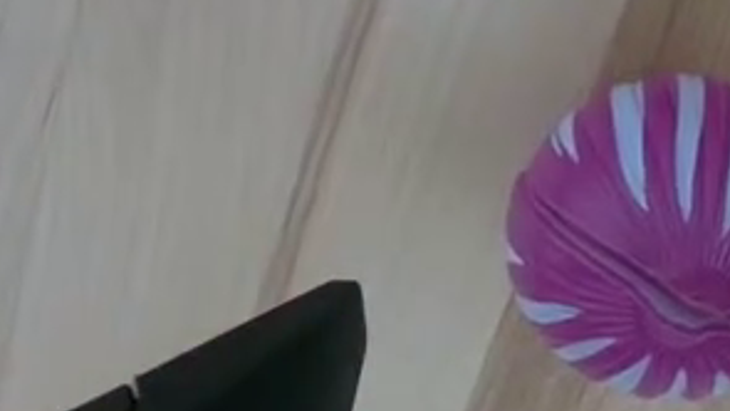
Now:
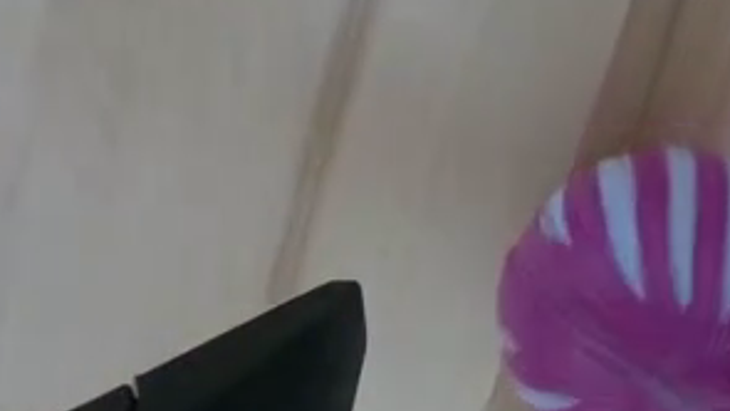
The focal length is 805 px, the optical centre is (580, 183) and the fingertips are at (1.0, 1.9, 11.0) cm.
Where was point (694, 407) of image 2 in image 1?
[694, 320]
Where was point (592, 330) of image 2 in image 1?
[596, 241]
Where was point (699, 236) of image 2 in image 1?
[703, 154]
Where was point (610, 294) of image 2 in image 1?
[615, 207]
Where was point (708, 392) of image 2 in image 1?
[710, 307]
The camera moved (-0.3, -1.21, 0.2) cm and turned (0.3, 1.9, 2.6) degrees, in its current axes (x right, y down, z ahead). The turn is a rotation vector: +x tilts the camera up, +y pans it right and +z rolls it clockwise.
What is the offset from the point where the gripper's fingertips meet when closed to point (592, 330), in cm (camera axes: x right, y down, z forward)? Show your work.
Same point in image 1: (596, 241)
Lens distortion: small
With the camera's turn undone = (596, 241) rotated by (-0.3, -1.9, -2.6) degrees = (572, 245)
Disparity in y = 245 − 330 = -85 px
Pixels from centre = 245 − 183 = 62 px
Depth = (focal length × move down − pixels from centre × move ahead) ÷ disparity = (805 × (-1.21) − 62 × 0.2) ÷ (-85) = (-974.05 − 12.4) ÷ (-85) = -986.45 ÷ (-85) = 11.6 cm
Right of the camera = (x − centre x) × depth ÷ focal length = (592 − 580) × 11.6 ÷ 805 = 0.2 cm
Down from the camera = (y − centre y) × depth ÷ focal length = (330 − 183) × 11.6 ÷ 805 = 2.1 cm
Offset = (right, down, depth) − fingertips = (0.2, 2.1, 11.6) − (1.0, 1.9, 11.0) = (-0.8, 0.2, 0.6) cm
Between the fingers? maybe
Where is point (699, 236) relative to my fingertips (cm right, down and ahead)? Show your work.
Same point in image 1: (703, 154)
Lens distortion: small
With the camera's turn undone = (703, 154) rotated by (-0.3, -1.9, -2.6) degrees = (674, 153)
Disparity in y = 153 − 236 = -83 px
Pixels from centre = 153 − 183 = -30 px
Depth = (focal length × move down − pixels from centre × move ahead) ÷ disparity = (805 × (-1.21) − (-30) × 0.2) ÷ (-83) = (-974.05 − (-6)) ÷ (-83) = -968.05 ÷ (-83) = 11.7 cm
Right of the camera = (x − centre x) × depth ÷ focal length = (699 − 580) × 11.7 ÷ 805 = 1.7 cm
Down from the camera = (y − centre y) × depth ÷ focal length = (236 − 183) × 11.7 ÷ 805 = 0.8 cm
Offset = (right, down, depth) − fingertips = (1.7, 0.8, 11.7) − (1.0, 1.9, 11.0) = (0.7, -1.1, 0.7) cm
Between the fingers? maybe
